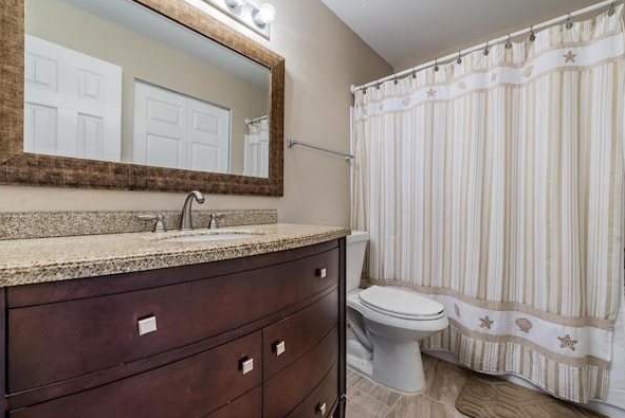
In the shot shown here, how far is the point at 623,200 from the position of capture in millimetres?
1233

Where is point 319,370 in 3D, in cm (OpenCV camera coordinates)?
(3, 64, 108)

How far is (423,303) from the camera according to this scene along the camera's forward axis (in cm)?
155

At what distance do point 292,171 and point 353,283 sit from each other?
2.86 feet

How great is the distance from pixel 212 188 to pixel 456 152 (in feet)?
4.85

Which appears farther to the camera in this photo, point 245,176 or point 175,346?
point 245,176

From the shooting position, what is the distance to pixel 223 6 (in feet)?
4.35

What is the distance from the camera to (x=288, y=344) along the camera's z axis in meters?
0.90

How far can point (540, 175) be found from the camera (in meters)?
1.43

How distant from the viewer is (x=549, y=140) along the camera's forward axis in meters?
1.40

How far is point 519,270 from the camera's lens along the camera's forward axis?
150 cm

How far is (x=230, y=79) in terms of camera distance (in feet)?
4.62

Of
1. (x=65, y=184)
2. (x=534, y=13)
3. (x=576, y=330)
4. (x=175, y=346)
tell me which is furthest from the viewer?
(x=534, y=13)

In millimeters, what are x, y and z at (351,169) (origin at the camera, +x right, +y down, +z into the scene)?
(326, -321, 2236)

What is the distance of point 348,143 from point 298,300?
157 centimetres

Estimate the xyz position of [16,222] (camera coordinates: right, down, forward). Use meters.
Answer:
(-0.87, 0.04, 0.83)

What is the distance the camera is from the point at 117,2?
1051 millimetres

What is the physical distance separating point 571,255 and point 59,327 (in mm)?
1930

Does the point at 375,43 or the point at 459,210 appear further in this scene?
the point at 375,43

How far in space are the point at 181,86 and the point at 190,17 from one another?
30 cm

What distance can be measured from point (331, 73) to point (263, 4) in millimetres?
667

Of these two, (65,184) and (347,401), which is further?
(347,401)

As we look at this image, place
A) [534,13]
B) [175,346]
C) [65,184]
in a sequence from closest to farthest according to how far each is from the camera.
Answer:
[175,346] < [65,184] < [534,13]
